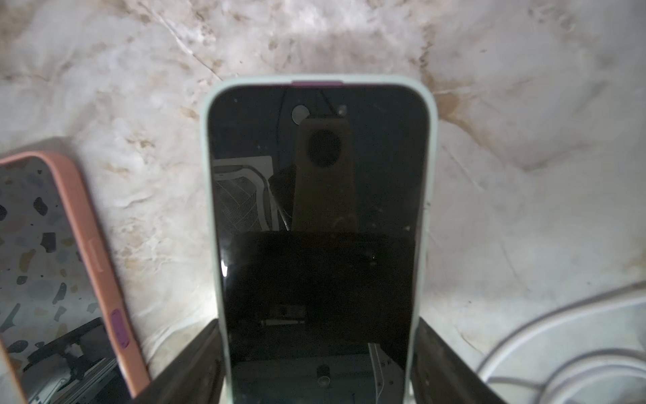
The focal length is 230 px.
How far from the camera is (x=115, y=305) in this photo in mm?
124

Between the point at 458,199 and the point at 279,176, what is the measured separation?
0.306 feet

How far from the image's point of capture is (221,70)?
0.378ft

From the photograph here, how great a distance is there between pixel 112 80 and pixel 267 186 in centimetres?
11.4

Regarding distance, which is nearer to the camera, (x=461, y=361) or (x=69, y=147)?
(x=461, y=361)

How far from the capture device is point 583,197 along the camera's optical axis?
0.11 metres

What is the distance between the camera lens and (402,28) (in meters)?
0.11

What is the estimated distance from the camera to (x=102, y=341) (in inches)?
4.88

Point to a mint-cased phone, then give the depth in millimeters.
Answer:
(318, 182), 76 millimeters

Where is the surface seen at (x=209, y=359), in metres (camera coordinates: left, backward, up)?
(0.038, -0.078, -0.051)

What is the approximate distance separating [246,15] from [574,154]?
0.17 m

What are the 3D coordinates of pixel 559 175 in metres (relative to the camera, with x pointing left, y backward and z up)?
(-0.119, -0.111, 0.011)

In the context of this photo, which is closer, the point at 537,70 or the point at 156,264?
the point at 537,70

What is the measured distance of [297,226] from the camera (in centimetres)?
7.9

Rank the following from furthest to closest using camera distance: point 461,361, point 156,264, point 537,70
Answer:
point 156,264 > point 537,70 > point 461,361

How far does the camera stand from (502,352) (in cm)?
12.0

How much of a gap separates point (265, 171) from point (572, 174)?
0.15 meters

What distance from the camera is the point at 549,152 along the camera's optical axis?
0.361 feet
